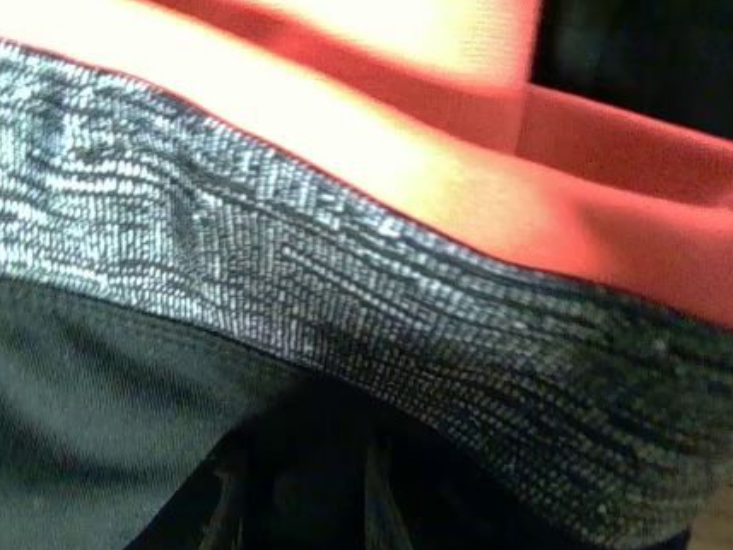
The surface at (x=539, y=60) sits 9.2 centimetres from the camera.
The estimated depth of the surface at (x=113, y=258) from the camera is 9.8 centimetres.
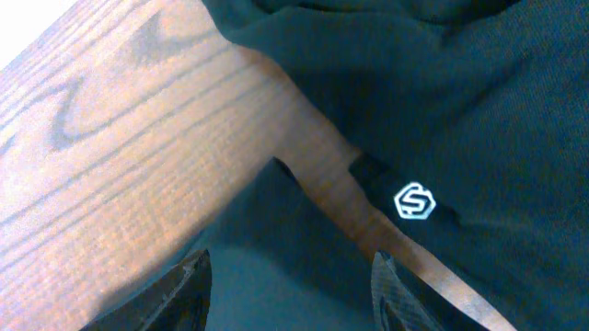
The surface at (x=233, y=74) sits 17.7 centimetres from the camera.
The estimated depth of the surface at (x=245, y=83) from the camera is 17.4 centimetres.
